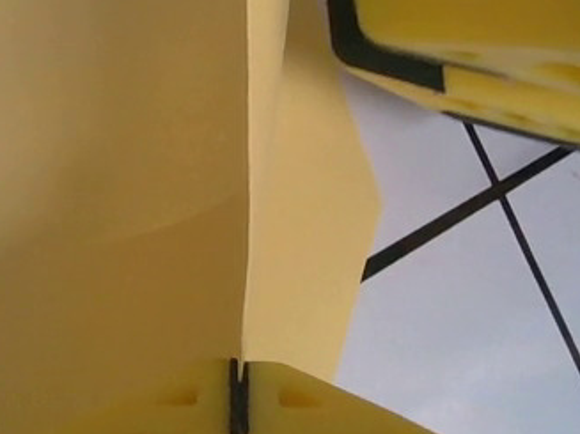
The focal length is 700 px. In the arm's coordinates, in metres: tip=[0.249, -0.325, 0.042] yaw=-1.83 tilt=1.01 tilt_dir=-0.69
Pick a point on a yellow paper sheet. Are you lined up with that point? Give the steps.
Yellow paper sheet: pixel (144, 133)
Where the gripper would land, going straight down: (126, 408)
Error right in the picture ≈ 0.000 m
Error up in the picture ≈ 0.051 m
Picture right, in the arm's axes = (cos(yaw), sin(yaw)) = (cos(-1.83), sin(-1.83)) = (-0.256, -0.967)
Picture up, in the arm's axes = (-sin(yaw), cos(yaw)) = (0.967, -0.256)
Move = error right · picture right + error up · picture up = 0.000 · (-0.256, -0.967) + 0.051 · (0.967, -0.256) = (0.049, -0.013) m
Goal = tip + move = (0.249, -0.325) + (0.049, -0.013) = (0.298, -0.338) m
Length of the move = √(0.049² + (-0.013)²) = 0.051 m
Lined up (within 0.02 m)? 0.051 ≥ 0.02, so no
